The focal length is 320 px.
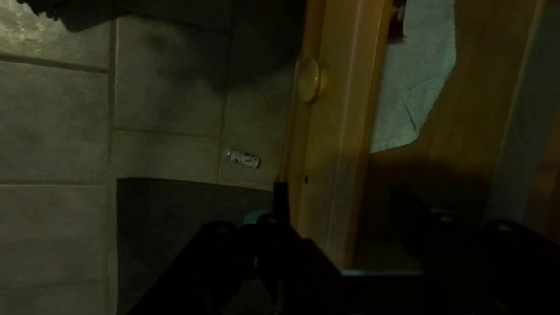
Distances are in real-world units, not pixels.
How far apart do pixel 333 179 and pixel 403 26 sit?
260mm

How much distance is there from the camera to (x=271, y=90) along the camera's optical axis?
1.007 m

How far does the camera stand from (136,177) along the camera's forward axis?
3.201 ft

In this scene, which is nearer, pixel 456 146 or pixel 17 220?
pixel 456 146

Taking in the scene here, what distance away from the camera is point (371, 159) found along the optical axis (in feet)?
1.554

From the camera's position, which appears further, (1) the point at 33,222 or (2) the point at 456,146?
(1) the point at 33,222

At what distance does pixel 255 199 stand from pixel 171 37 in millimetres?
555

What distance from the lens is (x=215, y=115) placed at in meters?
0.994

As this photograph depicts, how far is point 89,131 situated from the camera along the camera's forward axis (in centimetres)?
90.3

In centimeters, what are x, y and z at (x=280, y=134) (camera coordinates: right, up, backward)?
(-0.4, 8.2, -104.0)

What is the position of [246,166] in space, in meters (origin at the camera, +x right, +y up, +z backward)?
(-0.115, -0.023, -1.044)

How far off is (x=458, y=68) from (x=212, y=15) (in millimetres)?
689

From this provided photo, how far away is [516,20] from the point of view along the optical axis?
50.4cm

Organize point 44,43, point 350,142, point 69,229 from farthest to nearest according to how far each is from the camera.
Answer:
point 69,229
point 44,43
point 350,142

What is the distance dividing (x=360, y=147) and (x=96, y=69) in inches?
33.11

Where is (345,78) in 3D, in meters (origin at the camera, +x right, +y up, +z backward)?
(0.061, 0.077, -0.307)

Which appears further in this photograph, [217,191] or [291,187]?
[217,191]

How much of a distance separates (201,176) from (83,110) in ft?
1.230

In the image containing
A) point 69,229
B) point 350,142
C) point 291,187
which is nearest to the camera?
point 350,142

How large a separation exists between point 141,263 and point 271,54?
78.3 centimetres

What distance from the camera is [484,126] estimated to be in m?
0.533

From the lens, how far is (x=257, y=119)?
102.0 centimetres

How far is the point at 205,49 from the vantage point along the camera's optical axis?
36.91 inches
